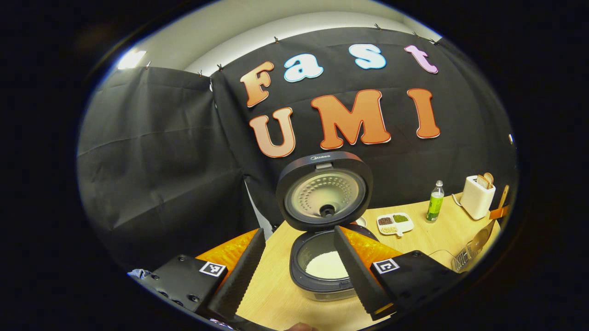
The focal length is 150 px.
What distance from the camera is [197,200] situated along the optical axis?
2.229 feet

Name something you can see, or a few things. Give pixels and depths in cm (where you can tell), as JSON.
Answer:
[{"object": "rice cooker", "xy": [324, 230], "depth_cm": 41.0}, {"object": "wire holder", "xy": [464, 257]}, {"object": "bench", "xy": [276, 294]}]

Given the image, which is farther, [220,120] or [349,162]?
[220,120]

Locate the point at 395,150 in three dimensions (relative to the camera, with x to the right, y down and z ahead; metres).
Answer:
(0.496, -0.091, 0.594)

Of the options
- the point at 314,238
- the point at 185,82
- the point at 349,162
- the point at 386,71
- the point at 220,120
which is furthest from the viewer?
the point at 220,120

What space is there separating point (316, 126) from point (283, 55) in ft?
1.991

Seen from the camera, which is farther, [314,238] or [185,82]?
[185,82]

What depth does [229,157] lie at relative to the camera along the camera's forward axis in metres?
1.042

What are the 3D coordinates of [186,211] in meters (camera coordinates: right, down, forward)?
(-0.571, 0.272, 0.586)

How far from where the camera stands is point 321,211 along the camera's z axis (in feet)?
1.245

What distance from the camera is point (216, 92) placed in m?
0.943

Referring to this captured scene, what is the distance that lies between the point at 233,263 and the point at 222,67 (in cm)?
149.8

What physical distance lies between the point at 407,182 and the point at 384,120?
37.1 cm

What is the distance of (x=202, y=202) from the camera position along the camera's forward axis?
0.710m

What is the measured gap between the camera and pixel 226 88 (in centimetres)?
94.2

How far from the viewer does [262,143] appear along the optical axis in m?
0.959

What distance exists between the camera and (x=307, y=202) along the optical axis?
37.3 cm

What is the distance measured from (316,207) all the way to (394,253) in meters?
0.317
